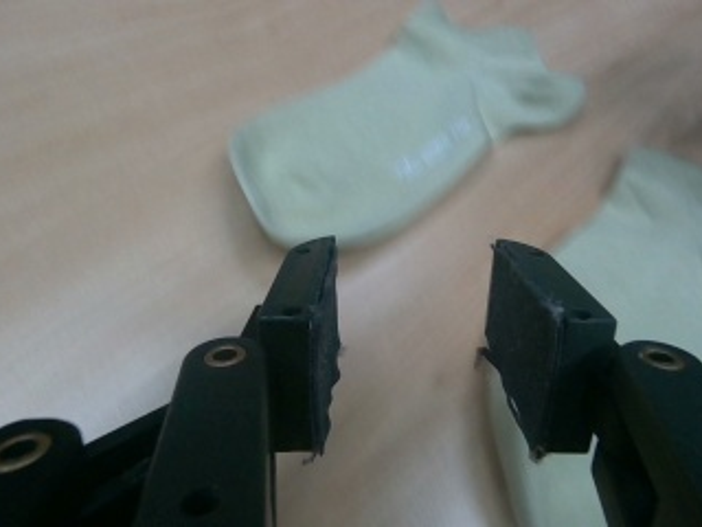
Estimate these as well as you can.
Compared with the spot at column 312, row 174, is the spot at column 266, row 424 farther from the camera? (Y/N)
N

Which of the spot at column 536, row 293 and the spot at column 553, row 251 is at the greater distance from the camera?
Looks like the spot at column 553, row 251.

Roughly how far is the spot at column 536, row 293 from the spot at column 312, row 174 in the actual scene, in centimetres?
It comes to 13.2 cm.

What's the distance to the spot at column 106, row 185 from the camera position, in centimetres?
18.4 cm or so.

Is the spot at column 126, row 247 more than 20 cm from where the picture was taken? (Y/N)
N

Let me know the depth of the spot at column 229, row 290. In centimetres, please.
It's roughly 16.6 cm from the lens.

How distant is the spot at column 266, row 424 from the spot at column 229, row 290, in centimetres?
11.0 cm or so.

